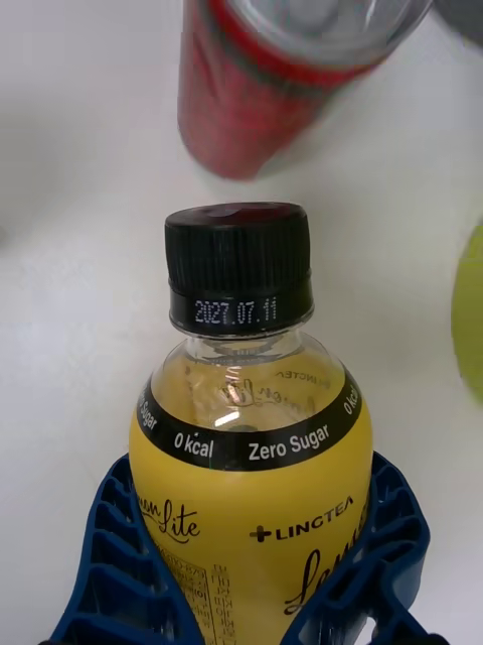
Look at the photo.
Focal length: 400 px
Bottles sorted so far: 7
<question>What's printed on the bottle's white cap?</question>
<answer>The cap is actually black, and the date printed on it is 2027.07.11.</answer>
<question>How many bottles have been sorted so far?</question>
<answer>7 bottles</answer>
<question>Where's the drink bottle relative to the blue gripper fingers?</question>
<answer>between the two fingers</answer>
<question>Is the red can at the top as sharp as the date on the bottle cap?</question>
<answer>No, the can is blurry while the printed date is readable.</answer>
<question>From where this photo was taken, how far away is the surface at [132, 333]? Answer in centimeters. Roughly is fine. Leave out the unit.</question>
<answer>17</answer>
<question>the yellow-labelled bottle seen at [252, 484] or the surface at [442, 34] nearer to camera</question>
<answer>yellow-labelled bottle seen at [252, 484]</answer>
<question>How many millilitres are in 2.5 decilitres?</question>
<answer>250 ml</answer>
